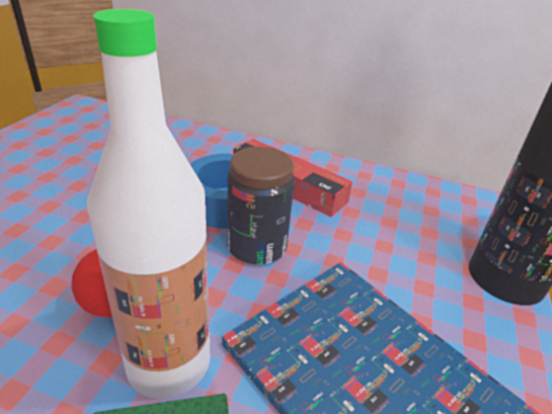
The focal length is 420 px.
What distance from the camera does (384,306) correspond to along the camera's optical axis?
0.447m

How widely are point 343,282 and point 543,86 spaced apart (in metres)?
0.537

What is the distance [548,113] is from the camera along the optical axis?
38.6 cm

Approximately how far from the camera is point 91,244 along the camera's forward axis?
51.2 centimetres

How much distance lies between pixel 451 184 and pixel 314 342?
403 mm

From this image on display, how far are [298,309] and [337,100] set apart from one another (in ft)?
1.758

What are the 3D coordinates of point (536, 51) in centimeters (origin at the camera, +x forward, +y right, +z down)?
(69.0, 43.0, -25.7)

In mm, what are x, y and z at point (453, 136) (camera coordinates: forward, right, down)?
(813, 343, -137)

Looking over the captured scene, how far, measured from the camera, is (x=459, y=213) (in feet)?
2.025

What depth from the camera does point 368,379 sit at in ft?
1.242

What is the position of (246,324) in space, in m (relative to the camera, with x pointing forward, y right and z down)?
(0.417, -0.029, 0.115)

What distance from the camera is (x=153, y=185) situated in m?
0.252

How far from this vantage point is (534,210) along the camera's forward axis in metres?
0.418

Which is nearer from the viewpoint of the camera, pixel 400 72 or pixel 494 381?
pixel 494 381

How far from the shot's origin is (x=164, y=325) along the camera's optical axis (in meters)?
0.311

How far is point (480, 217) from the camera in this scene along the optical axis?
2.011 feet

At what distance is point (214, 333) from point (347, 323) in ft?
0.438

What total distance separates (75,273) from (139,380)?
120mm

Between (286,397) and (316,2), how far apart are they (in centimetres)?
67.3
